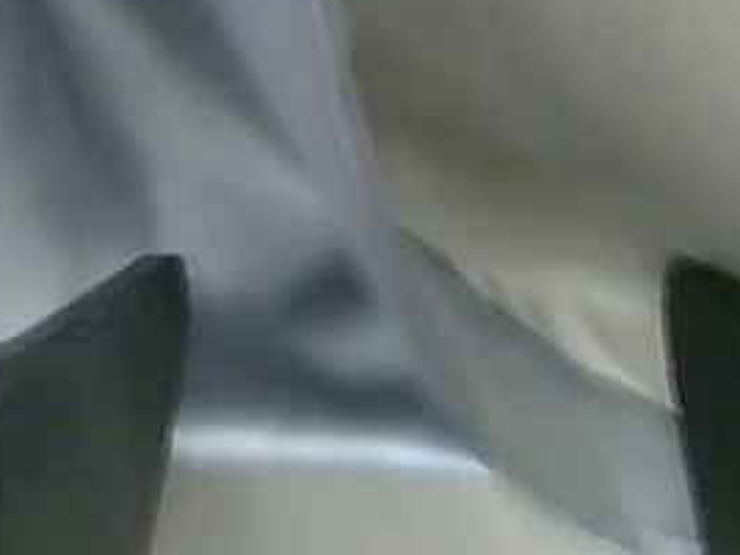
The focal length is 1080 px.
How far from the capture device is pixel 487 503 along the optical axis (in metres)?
0.471

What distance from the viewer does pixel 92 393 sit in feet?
0.366

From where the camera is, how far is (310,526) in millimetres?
419

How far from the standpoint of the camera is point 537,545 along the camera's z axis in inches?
18.85

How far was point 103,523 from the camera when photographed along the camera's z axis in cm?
11.7

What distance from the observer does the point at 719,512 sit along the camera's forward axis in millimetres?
122
